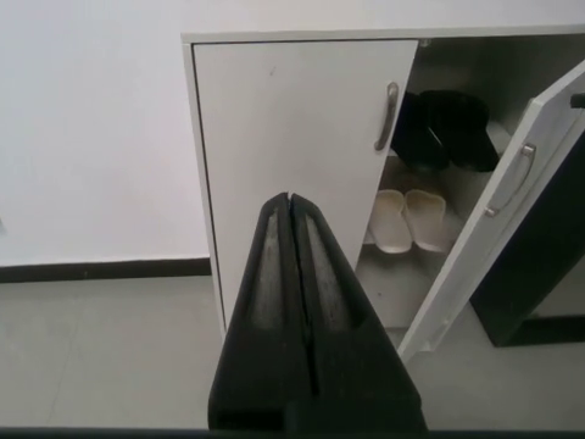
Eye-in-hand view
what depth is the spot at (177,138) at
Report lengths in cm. 90.3 centimetres
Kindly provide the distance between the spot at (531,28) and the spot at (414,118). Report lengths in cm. 26.8 centimetres
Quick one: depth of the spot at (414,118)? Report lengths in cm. 76.9 centimetres
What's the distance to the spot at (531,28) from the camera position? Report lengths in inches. 20.2 inches
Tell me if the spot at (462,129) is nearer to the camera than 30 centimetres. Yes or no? No
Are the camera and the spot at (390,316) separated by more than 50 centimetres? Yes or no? Yes
